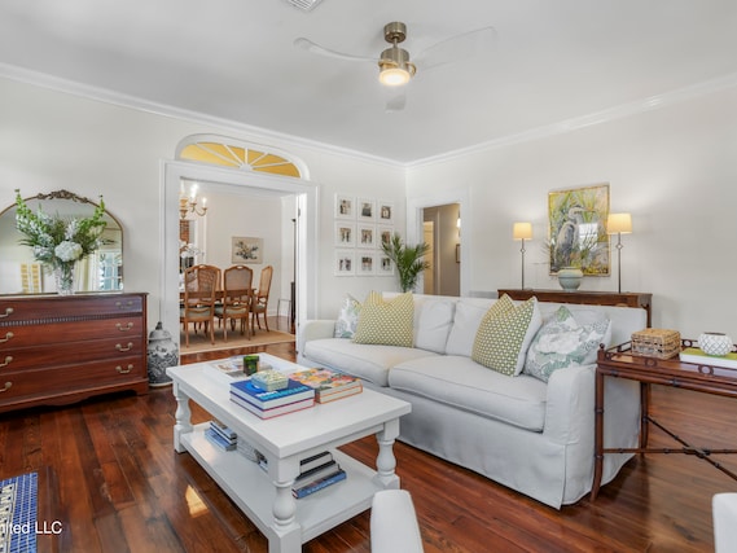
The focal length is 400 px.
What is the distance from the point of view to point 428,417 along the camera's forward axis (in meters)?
2.29

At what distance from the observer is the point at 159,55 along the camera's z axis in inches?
111

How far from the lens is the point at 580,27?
8.30 ft

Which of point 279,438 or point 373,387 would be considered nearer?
point 279,438

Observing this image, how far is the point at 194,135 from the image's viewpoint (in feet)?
13.2

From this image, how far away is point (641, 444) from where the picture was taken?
2.28m

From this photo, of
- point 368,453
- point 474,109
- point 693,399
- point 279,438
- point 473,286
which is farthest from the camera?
point 473,286

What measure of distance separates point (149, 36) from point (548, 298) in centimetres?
389

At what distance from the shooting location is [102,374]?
10.2 ft

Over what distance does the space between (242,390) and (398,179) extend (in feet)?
15.3

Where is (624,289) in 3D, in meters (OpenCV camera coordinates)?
(2.45, 0.12, 3.88)

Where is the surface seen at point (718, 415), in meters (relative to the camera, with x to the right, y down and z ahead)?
(2.49, 0.99, 2.90)

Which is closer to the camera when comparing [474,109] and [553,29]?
[553,29]

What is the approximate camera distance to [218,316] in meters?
5.71

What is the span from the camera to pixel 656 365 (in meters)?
1.63

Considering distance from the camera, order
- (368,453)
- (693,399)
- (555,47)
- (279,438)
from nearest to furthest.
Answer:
(279,438) → (368,453) → (555,47) → (693,399)

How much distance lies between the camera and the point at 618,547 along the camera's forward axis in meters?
1.54

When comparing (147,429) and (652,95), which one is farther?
(652,95)

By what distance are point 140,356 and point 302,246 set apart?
7.28ft

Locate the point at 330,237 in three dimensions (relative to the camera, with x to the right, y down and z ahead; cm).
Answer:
(-48, -50, 511)

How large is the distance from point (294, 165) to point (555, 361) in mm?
3812

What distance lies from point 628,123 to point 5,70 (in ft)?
17.3

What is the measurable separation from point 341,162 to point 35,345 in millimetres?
3677
